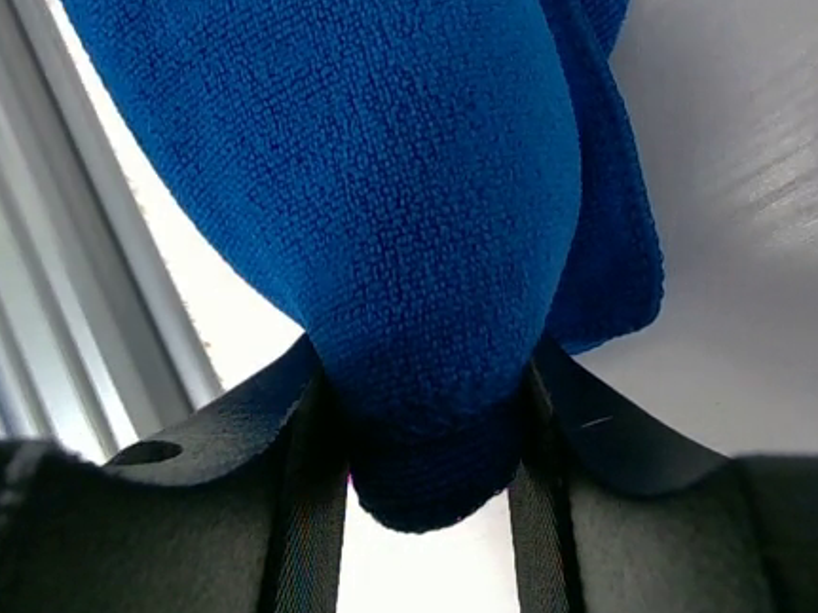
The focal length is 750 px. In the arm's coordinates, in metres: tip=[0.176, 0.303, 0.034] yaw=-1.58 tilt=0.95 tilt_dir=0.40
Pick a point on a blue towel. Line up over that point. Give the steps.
Blue towel: pixel (336, 88)
Spot straight below the gripper: (431, 302)
Gap right in the picture ~ 0.013 m (as if seen from straight overhead; perspective puts the point's pixel left of the landing spot)
Gap up in the picture ~ 0.036 m
Picture right, in the arm's axes = (cos(yaw), sin(yaw)) = (cos(-1.58), sin(-1.58)) = (-0.009, -1.000)
Picture up, in the arm's axes = (-sin(yaw), cos(yaw)) = (1.000, -0.009)
Move = gap right * picture right + gap up * picture up = 0.013 * (-0.009, -1.000) + 0.036 * (1.000, -0.009) = (0.036, -0.013) m
Target = tip + move = (0.176, 0.303) + (0.036, -0.013) = (0.212, 0.290) m
Length of the move = sqrt(0.036**2 + (-0.013)**2) = 0.038 m
Lined up already (within 0.02 m)? 0.038 >= 0.02, so no
